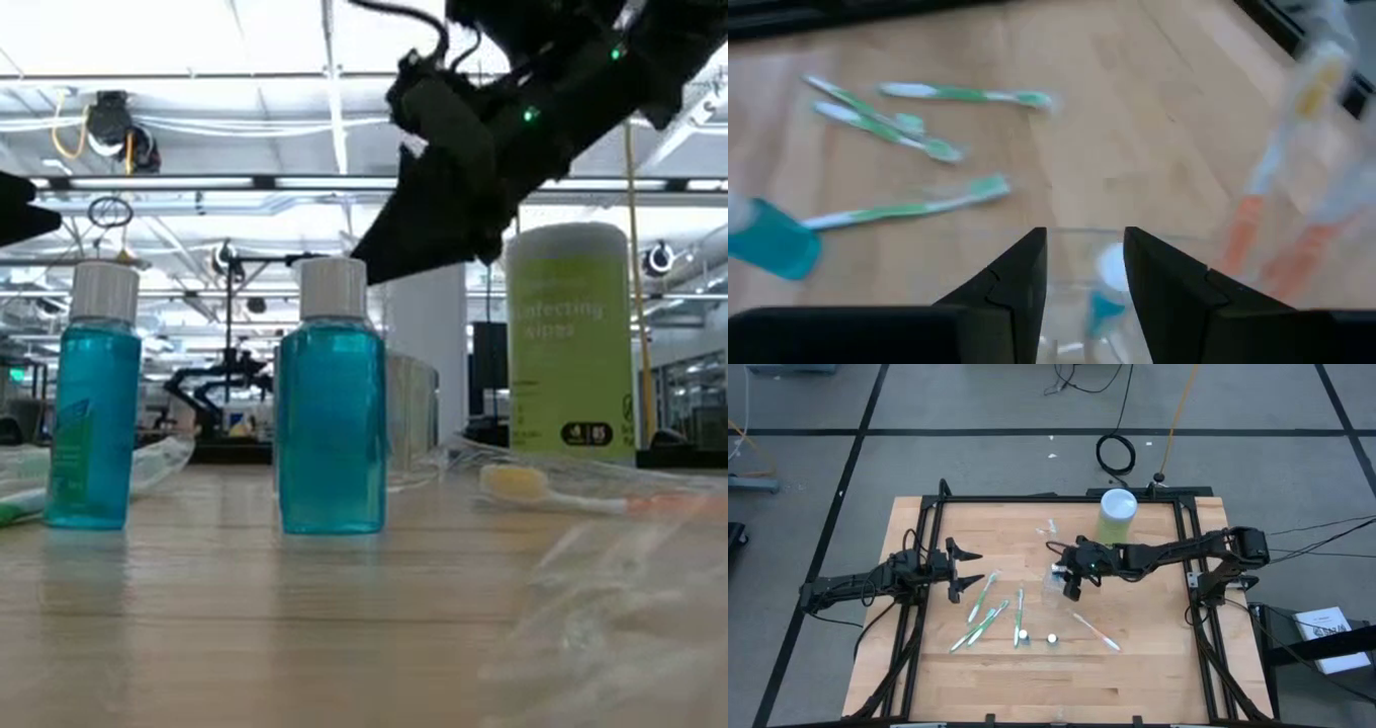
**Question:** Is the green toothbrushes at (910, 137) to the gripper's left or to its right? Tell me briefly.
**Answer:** Hmm, left.

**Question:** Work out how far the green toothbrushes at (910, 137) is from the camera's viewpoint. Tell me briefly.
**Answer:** The camera is 11.9 in from the green toothbrushes at (910, 137).

